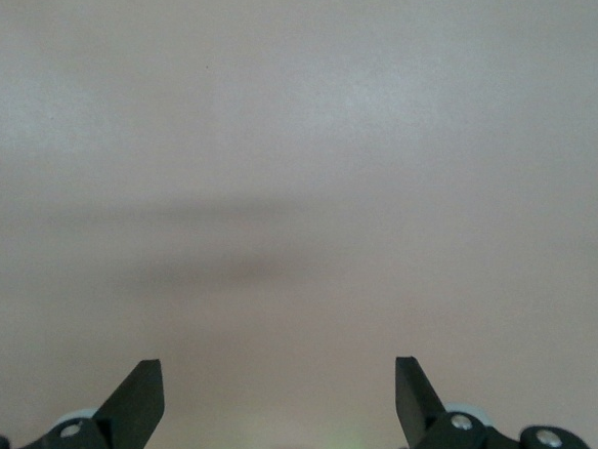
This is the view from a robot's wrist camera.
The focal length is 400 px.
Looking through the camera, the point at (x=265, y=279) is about 64.8 centimetres away.
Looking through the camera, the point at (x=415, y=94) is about 57.9 centimetres away.
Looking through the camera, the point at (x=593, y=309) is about 63.8 centimetres away.
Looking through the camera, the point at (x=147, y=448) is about 71.4 centimetres away.
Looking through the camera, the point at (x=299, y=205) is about 62.2 centimetres away.
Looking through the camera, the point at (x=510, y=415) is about 68.6 centimetres away.
